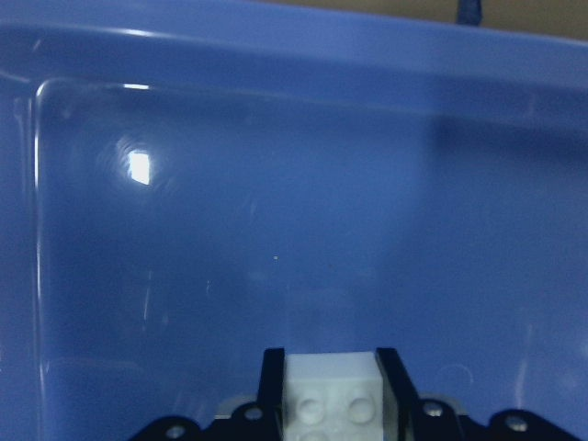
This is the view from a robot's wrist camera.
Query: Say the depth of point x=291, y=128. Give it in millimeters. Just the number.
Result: 159
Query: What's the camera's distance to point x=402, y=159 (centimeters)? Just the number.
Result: 16.3
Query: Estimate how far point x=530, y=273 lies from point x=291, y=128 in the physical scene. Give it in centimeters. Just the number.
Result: 11.3
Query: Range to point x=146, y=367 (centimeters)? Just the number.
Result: 17.7
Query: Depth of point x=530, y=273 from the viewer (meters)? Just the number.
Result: 0.174
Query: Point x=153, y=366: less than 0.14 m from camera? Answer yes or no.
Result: no
